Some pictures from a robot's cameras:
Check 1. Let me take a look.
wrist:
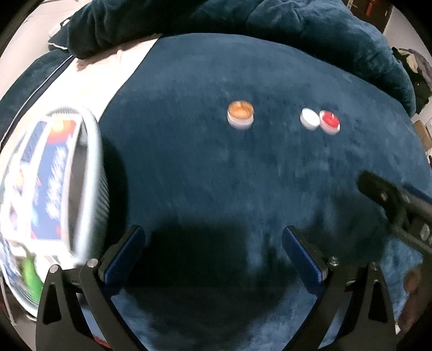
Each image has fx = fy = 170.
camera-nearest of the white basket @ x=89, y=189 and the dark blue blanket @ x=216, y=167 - the white basket
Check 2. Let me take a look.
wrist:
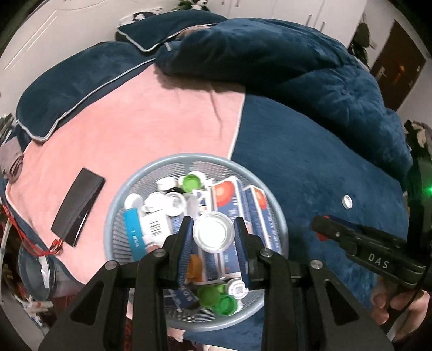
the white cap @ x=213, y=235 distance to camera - 11 centimeters
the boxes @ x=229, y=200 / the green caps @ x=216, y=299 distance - 11 centimeters
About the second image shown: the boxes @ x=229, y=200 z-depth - 18 centimeters
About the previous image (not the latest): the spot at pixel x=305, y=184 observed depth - 15 centimeters
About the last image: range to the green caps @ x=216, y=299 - 14 centimeters
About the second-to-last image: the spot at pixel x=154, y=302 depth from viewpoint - 11 centimeters
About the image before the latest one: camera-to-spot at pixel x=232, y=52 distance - 26 centimeters
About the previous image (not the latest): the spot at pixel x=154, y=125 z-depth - 18 centimeters
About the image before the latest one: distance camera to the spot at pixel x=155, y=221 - 14 centimeters
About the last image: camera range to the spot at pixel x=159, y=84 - 43 centimeters
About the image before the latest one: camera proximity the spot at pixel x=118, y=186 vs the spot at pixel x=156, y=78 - the spot at pixel x=118, y=186
